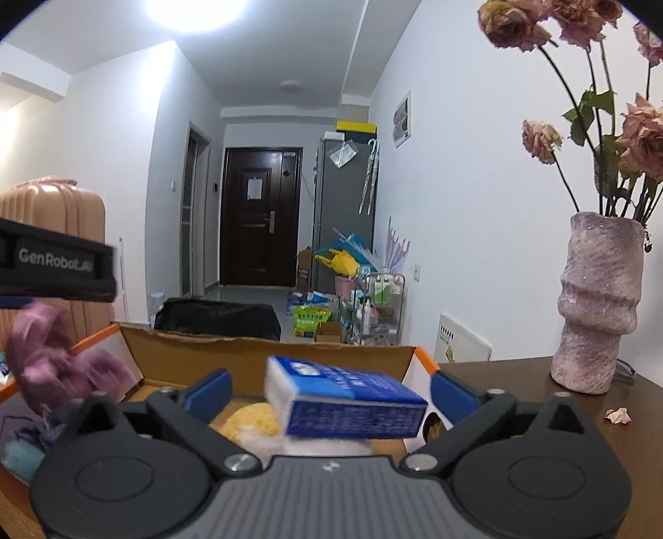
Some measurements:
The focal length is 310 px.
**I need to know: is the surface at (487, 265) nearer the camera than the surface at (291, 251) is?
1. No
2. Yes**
2

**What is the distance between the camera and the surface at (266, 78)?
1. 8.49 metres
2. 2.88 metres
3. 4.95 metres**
2

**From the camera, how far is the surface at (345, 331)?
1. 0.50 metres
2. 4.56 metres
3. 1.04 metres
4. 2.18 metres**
4

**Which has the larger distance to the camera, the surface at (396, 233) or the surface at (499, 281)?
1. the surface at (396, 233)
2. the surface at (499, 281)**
1

